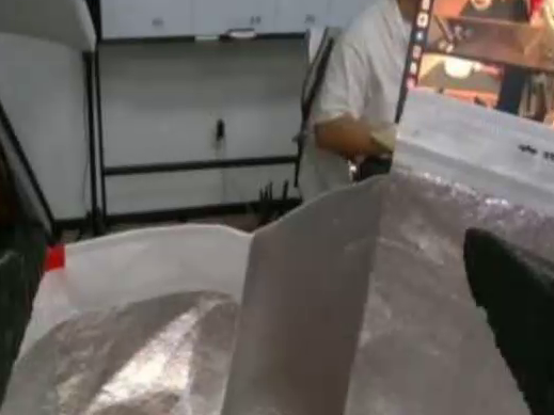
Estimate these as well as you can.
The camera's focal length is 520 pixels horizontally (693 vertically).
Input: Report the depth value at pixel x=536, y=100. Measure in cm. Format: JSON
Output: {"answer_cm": 107.6}
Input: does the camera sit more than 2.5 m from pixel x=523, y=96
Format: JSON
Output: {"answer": false}
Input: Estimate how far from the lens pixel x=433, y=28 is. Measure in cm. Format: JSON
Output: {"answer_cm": 114.5}
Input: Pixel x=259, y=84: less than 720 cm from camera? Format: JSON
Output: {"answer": true}
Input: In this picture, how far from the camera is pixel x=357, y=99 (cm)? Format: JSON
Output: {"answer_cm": 179.7}
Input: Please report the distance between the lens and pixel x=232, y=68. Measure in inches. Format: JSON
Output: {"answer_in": 111.6}
